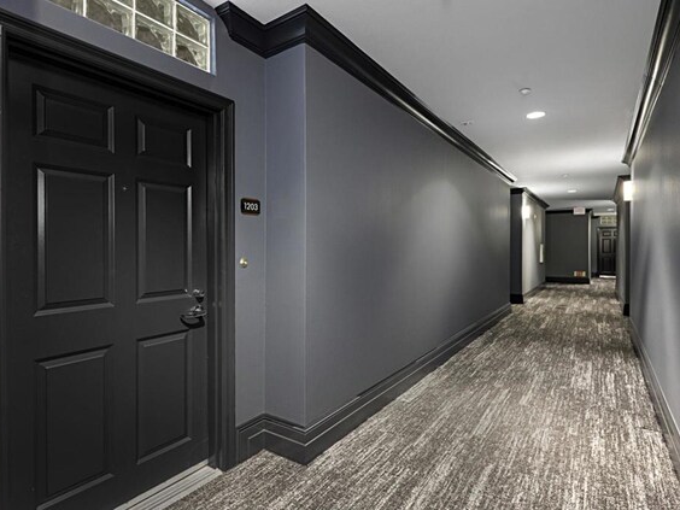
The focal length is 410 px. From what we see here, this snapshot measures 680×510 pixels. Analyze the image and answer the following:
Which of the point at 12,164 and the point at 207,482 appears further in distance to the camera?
the point at 207,482

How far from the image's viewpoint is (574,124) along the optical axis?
382 centimetres

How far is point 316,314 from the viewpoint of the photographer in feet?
7.11

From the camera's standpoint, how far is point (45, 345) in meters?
1.48

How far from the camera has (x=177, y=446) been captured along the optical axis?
1.92 m

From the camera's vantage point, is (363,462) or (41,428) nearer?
(41,428)

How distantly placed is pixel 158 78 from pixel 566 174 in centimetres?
630

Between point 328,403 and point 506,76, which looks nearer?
point 328,403

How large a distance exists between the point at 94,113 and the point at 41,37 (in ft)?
0.94

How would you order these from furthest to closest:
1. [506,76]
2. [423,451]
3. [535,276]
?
1. [535,276]
2. [506,76]
3. [423,451]

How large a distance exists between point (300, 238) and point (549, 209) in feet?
39.1

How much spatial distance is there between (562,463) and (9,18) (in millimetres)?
2847

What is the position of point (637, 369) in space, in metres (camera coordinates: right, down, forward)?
(2.62, 1.01, 3.54)

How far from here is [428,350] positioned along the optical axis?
3556 millimetres

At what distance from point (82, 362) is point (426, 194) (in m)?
2.74

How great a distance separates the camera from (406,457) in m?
2.09

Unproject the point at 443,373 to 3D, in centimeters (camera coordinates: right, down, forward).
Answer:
(89, 102, 352)

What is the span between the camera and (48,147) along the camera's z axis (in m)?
1.48

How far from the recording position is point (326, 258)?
7.35 feet

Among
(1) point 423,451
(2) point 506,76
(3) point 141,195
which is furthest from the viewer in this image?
(2) point 506,76

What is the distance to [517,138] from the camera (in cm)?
430

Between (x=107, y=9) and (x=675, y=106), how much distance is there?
9.08 feet

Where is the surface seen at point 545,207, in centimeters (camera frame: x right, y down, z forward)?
(562, -128, 1105)
